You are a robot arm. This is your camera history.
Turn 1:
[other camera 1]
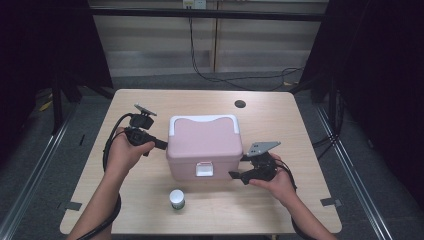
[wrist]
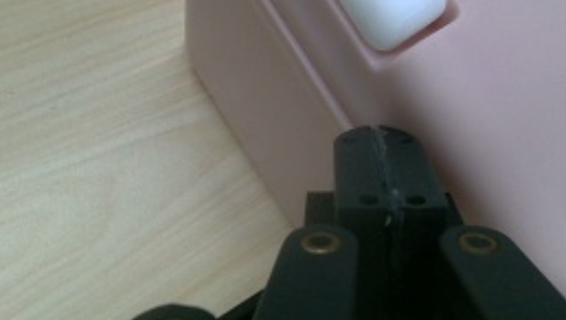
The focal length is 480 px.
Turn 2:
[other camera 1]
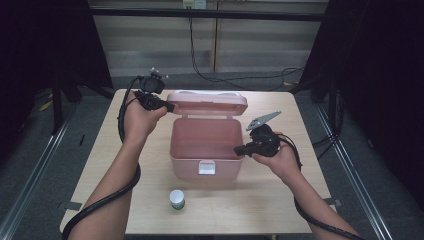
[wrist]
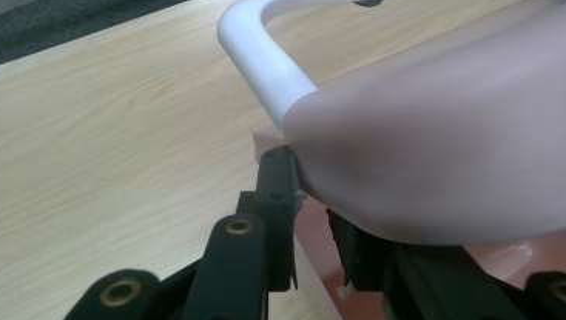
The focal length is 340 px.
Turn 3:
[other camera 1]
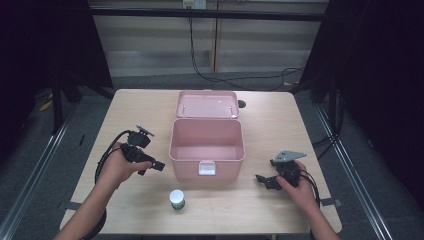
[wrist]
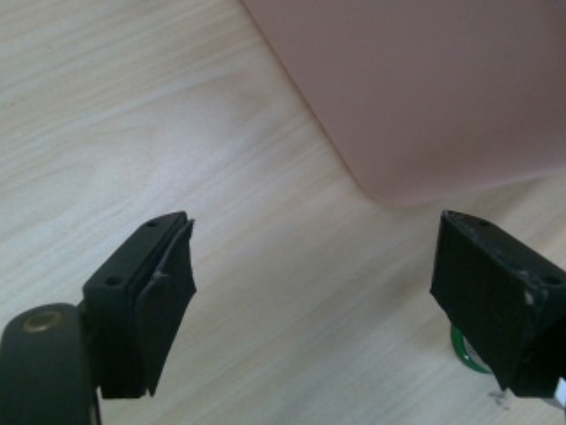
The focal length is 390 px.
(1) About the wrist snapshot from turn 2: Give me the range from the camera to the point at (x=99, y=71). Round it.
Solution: Approx. 0.36 m.
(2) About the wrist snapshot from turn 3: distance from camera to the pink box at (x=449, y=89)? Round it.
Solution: Approx. 0.11 m.
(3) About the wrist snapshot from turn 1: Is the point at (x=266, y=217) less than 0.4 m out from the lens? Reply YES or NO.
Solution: YES.
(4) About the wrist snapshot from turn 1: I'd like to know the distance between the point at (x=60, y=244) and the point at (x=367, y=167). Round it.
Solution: Approx. 0.17 m.
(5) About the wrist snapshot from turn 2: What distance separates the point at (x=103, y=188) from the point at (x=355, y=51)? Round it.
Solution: Approx. 0.31 m.
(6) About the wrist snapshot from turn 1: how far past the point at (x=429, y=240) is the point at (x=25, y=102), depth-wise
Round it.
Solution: Approx. 0.14 m.
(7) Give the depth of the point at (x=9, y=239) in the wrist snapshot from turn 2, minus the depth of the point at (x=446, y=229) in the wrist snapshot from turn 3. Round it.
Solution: 0.20 m.
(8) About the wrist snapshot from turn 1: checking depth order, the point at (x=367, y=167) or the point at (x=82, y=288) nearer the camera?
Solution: The point at (x=367, y=167).
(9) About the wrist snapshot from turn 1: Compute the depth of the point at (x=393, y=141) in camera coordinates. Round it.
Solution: Approx. 0.10 m.
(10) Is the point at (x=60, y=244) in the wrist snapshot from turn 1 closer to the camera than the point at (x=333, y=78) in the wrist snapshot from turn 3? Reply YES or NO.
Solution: NO.
